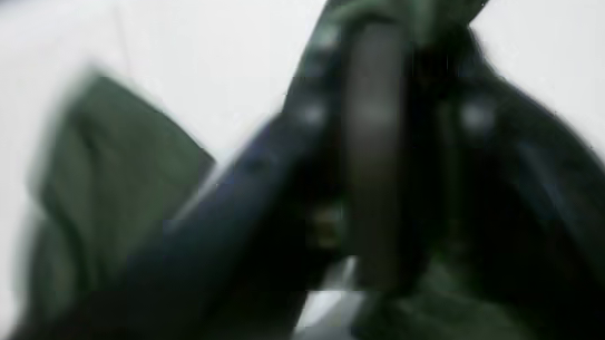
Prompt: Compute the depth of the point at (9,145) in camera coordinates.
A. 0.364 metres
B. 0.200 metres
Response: A.

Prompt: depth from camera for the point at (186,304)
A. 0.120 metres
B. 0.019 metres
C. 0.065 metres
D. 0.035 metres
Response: C.

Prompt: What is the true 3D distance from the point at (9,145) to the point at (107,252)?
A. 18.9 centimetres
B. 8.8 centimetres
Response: B.

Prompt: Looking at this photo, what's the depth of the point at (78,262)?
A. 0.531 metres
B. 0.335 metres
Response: B.

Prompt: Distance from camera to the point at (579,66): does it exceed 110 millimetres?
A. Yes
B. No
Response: A.

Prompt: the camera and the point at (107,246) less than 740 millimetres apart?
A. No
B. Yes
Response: B.

